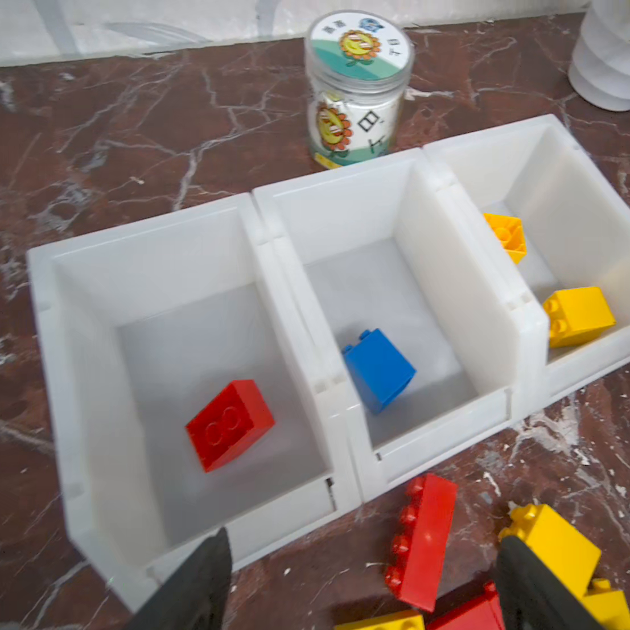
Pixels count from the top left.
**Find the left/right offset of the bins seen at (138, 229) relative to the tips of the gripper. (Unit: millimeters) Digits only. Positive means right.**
-122

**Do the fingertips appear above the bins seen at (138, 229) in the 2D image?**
no

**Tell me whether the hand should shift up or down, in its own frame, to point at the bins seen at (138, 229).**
up

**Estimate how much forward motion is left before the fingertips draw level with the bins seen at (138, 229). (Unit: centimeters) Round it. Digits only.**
16

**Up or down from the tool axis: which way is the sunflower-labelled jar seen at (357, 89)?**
up

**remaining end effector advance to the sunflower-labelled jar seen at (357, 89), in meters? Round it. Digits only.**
0.27

